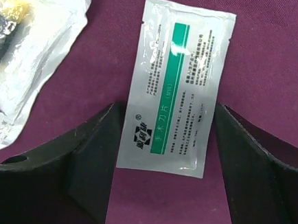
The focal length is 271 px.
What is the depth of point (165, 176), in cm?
15.8
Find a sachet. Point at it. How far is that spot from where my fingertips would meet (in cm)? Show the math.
Where the fingertips would meet: at (166, 110), depth: about 14.9 cm
Sachet: at (181, 74), depth: about 14.4 cm
Forward = object depth - fingertip depth = 14.4 - 14.9 = -0.5 cm
Right of the fingertips: about 0.8 cm
Down from the fingertips: about -2.0 cm
Distance = sqrt(forward^2 + right^2 + down^2) = sqrt((-0.5)^2 + 0.8^2 + (-2.0)^2) = 2.2 cm
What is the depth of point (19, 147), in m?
0.151
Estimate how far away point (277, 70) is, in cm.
14.8
